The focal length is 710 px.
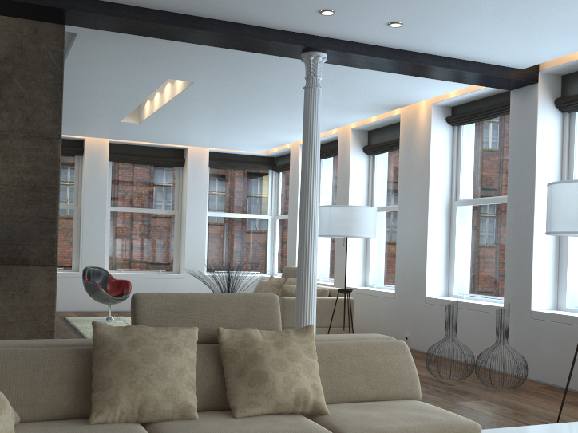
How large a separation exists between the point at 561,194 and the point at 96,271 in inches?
307

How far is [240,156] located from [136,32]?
792 cm

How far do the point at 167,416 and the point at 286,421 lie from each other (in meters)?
0.54

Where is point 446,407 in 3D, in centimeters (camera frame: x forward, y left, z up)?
(544, -122, -148)

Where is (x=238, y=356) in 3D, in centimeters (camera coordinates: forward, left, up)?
(344, 25, -69)

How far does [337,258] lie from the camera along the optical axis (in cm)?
1068

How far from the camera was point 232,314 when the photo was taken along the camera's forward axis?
3.65 m

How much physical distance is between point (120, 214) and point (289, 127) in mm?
3985

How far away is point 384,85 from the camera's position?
25.4ft

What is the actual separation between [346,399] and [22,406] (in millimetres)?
1597

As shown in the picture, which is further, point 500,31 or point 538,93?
point 538,93

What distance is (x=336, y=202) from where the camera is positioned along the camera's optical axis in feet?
35.5

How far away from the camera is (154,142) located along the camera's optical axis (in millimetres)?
12447

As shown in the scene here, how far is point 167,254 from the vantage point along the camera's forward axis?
1311 cm

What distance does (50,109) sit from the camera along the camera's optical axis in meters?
5.58

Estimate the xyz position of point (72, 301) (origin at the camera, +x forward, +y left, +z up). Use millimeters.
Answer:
(12087, 3729, -1470)

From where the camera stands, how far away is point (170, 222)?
1315 cm

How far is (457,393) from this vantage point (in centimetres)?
603

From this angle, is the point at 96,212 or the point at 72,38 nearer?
the point at 72,38

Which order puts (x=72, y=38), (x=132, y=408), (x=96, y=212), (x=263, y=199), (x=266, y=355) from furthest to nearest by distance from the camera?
(x=263, y=199) > (x=96, y=212) > (x=72, y=38) > (x=266, y=355) > (x=132, y=408)

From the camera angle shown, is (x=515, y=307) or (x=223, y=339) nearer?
(x=223, y=339)

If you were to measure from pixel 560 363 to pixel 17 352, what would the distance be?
5032 millimetres

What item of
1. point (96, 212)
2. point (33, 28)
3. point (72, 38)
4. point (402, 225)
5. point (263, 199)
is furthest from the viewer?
point (263, 199)
